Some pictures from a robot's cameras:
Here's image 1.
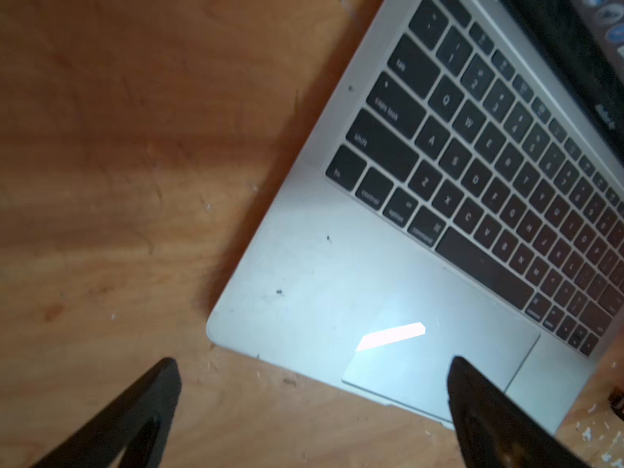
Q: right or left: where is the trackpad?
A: right
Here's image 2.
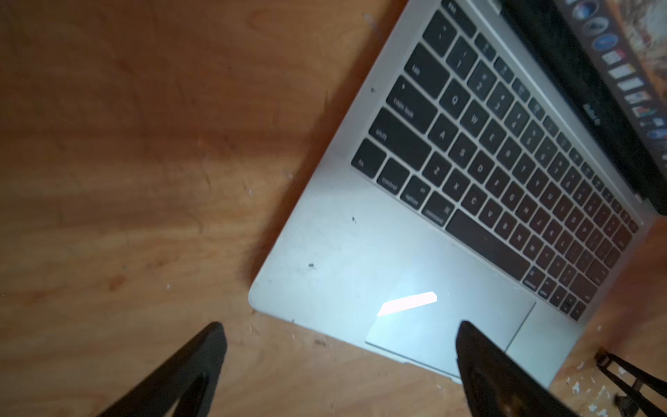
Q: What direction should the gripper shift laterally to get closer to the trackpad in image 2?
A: right
